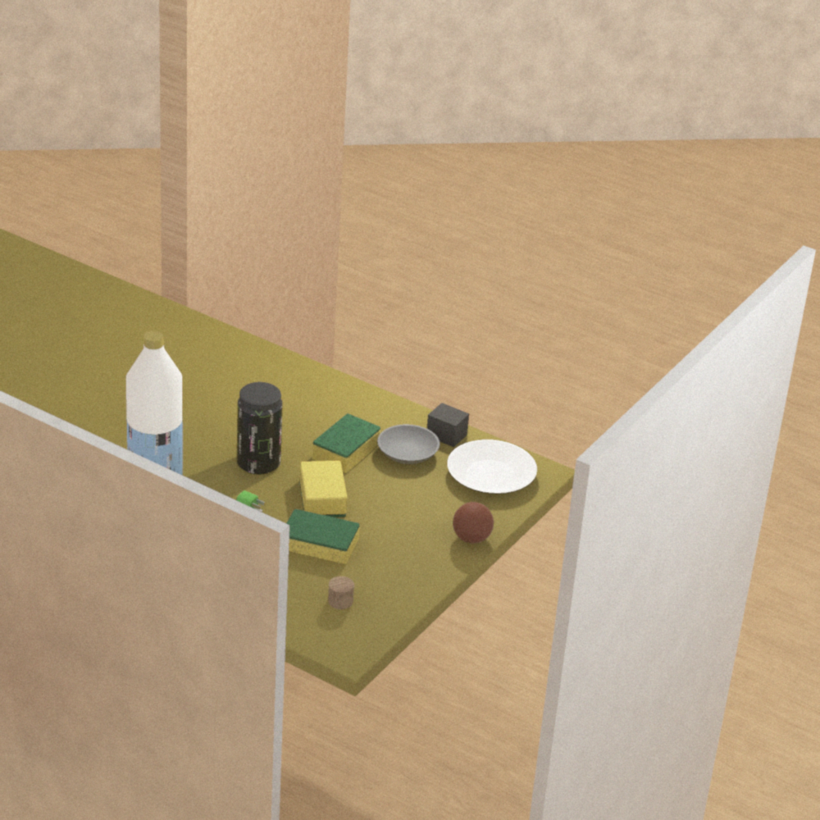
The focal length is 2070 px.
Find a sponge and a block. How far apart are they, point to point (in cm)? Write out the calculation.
Sponge: at (347, 442), depth: about 349.2 cm
Block: at (448, 424), depth: about 354.5 cm
Gap in the image plane: about 17.5 cm
Depth gap = 354.5 - 349.2 = 5.3 cm
Total distance = sqrt(gap in the image plane^2 + depth gap^2) = sqrt(17.5^2 + 5.3^2) = 18.3 cm
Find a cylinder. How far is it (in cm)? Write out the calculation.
Position in the image: (340, 592)
Opposite edges: (341, 576), (341, 608)
Span in the image = 608 - 576 = 32 px
Actual span: about 4.9 cm
Distance = focal length * actual span / span in the image = 2070 * 4.9 / 32 = 317.0 cm
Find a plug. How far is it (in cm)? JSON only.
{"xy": [250, 500], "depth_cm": 336.0}
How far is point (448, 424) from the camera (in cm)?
354.6
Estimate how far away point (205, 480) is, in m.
3.442
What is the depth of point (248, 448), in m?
3.433
